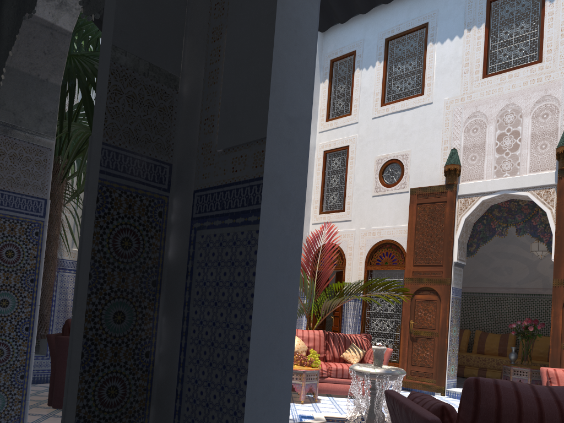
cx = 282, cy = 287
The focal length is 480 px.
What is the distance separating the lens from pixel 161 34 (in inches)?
62.0

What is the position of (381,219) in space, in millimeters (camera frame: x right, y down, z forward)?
(1333, -915, 6469)

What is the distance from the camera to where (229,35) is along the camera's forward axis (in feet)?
4.77

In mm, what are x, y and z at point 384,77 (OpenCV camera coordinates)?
(1408, -2900, 6651)

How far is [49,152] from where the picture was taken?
237 centimetres

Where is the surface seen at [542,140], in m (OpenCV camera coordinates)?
(2.79, -1.57, 5.17)

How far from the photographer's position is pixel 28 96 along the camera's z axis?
226cm

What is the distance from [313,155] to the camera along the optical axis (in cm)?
736

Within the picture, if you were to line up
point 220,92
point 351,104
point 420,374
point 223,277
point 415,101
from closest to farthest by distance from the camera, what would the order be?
point 223,277, point 220,92, point 420,374, point 415,101, point 351,104

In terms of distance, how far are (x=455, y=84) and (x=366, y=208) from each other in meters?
1.85

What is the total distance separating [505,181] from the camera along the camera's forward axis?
5381 mm

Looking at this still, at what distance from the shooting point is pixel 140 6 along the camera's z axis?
152 cm

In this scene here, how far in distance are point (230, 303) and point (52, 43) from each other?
179 centimetres

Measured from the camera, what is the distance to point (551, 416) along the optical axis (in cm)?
146

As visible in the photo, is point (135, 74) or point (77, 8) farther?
point (77, 8)

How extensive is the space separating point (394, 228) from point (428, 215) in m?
0.53

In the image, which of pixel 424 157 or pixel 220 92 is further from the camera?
pixel 424 157

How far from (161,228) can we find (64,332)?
2425 mm

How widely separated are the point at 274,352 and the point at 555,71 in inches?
218

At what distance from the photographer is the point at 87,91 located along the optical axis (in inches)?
103

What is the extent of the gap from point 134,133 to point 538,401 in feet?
4.94

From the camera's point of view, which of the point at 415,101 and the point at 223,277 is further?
the point at 415,101

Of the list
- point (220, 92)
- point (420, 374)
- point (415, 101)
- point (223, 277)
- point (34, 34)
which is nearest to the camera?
point (223, 277)
